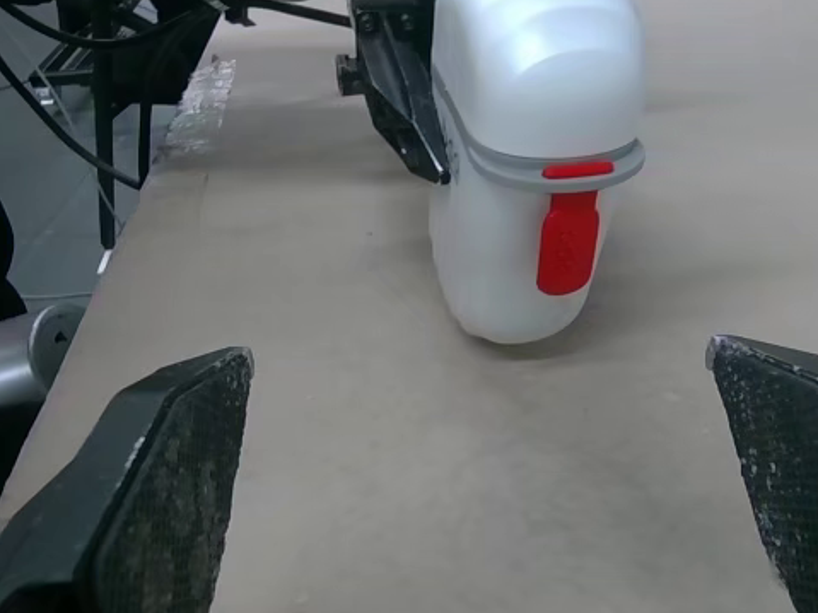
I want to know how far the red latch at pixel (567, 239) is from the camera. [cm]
The camera is 16.5 cm from the red latch at pixel (567, 239).
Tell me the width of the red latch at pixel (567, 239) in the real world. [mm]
Just about 14 mm.
